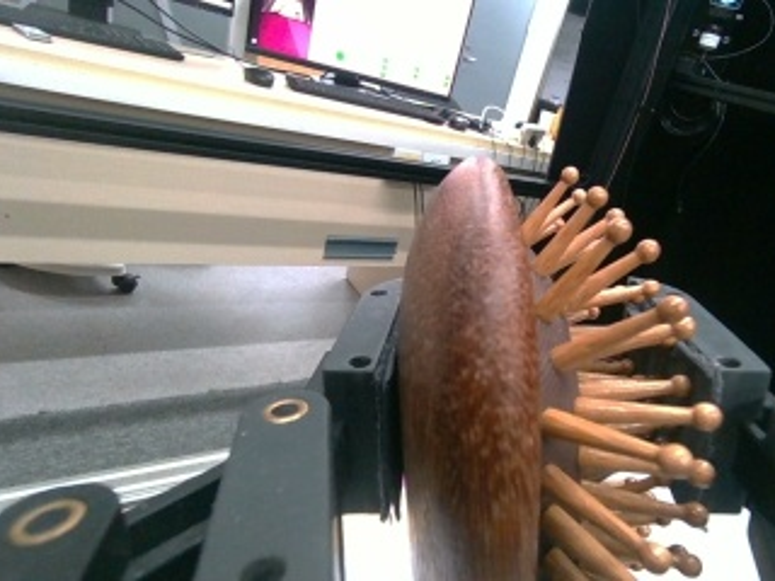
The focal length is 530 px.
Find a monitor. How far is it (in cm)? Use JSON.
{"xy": [391, 42], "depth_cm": 152.2}
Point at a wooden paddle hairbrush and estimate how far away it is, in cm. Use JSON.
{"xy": [534, 417], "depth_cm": 7.0}
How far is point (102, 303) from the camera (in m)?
1.52
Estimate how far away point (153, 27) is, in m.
1.40
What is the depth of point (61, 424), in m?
1.11
